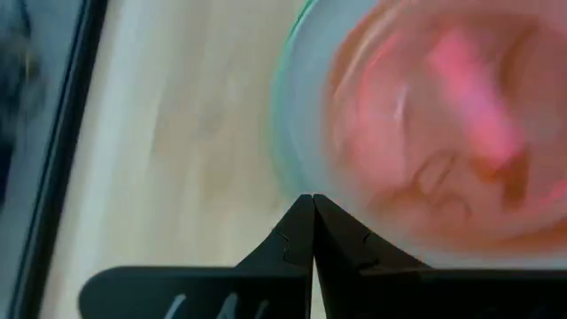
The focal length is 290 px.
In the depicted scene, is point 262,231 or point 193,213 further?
point 193,213

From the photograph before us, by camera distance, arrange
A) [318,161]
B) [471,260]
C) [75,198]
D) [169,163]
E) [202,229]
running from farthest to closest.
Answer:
[75,198] > [169,163] > [202,229] > [318,161] > [471,260]

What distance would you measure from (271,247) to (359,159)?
14.9cm

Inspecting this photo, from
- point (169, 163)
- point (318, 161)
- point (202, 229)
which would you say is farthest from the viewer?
point (169, 163)

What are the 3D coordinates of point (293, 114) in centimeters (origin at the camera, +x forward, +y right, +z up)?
(23.3, 0.6, 3.8)

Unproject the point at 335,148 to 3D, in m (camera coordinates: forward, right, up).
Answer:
(0.214, 0.037, 0.010)

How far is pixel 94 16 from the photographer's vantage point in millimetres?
345

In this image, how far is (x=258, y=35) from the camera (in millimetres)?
263

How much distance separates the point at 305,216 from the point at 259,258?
27mm

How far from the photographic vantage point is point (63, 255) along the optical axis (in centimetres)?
29.3

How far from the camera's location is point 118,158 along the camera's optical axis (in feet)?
0.965

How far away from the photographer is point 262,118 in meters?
0.243

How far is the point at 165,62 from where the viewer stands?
30.0 centimetres

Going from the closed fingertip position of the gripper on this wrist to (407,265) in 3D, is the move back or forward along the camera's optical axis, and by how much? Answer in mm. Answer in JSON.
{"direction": "back", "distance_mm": 51}

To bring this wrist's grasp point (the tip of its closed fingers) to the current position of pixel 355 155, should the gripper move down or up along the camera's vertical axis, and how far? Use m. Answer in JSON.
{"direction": "up", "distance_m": 0.024}

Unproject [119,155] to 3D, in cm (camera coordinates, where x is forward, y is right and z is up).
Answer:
(29.5, -17.2, 0.7)

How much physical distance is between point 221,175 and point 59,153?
20.4cm

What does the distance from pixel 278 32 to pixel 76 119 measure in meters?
0.252

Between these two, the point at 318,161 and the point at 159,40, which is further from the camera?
the point at 159,40

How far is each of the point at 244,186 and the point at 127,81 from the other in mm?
195

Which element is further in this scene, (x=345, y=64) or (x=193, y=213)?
(x=193, y=213)

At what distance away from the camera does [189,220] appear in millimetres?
248

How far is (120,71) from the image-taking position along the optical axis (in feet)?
1.056

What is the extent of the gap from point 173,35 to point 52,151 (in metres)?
0.182

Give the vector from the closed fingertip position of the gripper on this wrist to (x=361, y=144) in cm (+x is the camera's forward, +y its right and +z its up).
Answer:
(9.3, 4.4, 3.1)

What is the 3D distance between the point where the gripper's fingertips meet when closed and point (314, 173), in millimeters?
107

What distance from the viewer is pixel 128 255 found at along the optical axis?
263 mm
